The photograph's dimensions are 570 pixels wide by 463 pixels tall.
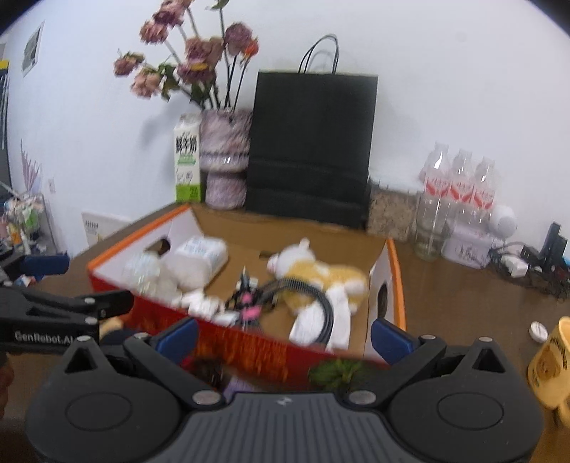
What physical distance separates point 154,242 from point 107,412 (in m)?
0.342

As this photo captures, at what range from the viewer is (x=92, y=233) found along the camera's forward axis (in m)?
1.043

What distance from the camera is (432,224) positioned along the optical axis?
18.47 inches

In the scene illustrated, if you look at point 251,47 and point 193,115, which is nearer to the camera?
point 251,47

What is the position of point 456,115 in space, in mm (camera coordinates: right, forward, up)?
(384, 444, 321)

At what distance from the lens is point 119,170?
826 mm

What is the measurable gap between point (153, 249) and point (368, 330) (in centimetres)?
30.2

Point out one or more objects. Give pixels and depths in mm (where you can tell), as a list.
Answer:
- white packet [200,256]: 332 mm
- yellow mug [552,363]
- glass [429,228]
- black cable [324,302]
- seed jar [390,214]: 505 mm

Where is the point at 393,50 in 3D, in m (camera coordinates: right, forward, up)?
(0.240, 0.422, 0.465)

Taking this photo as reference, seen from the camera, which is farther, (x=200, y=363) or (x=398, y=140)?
(x=398, y=140)

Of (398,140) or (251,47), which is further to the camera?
(398,140)

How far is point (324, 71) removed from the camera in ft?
1.640

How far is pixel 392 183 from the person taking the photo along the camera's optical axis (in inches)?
18.43

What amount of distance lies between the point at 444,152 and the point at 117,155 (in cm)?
104.8

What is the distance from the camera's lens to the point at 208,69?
40.2cm

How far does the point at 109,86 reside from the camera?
67.5cm

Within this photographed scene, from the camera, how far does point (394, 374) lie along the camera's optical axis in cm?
6.5

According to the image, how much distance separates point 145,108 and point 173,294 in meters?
0.739
